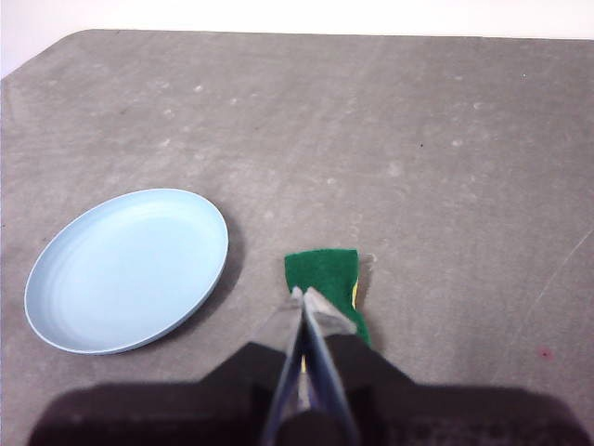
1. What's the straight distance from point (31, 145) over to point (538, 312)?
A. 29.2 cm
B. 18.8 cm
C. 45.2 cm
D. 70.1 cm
D. 70.1 cm
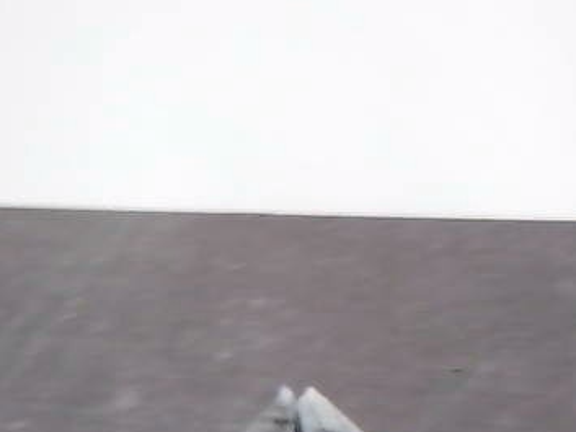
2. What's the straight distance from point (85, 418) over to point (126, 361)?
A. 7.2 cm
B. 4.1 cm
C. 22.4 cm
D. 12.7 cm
A. 7.2 cm
